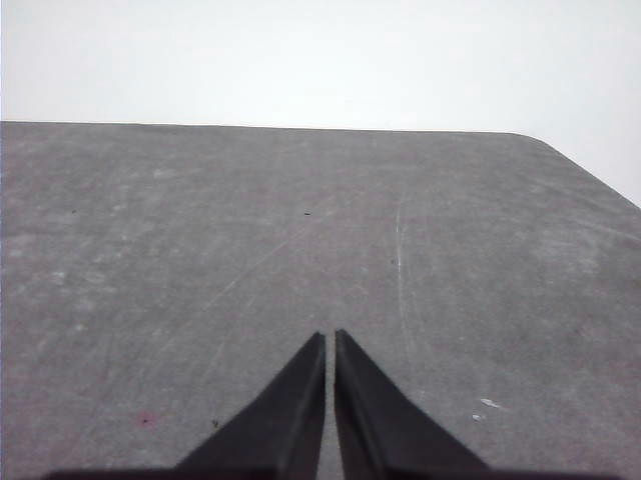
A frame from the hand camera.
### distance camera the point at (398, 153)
62.7cm

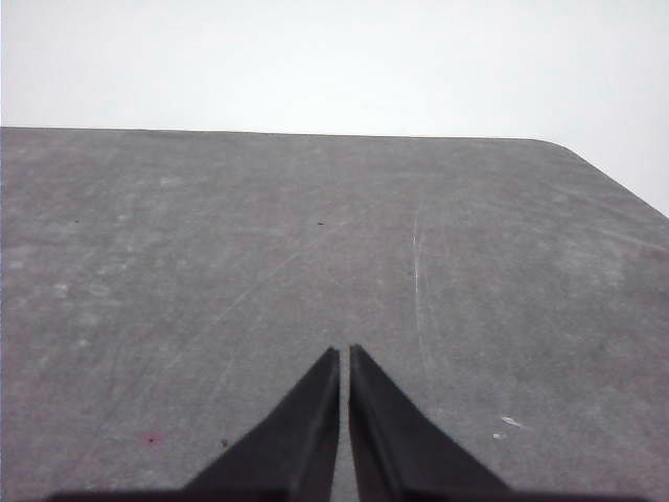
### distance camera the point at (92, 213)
45.5cm

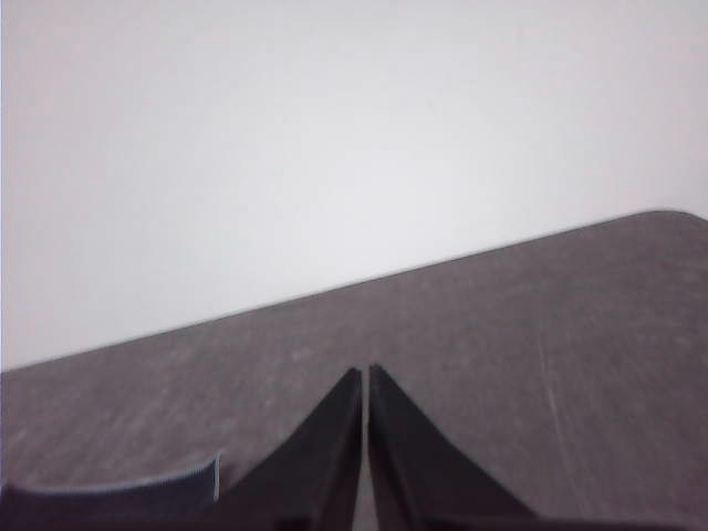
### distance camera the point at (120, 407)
60.7cm

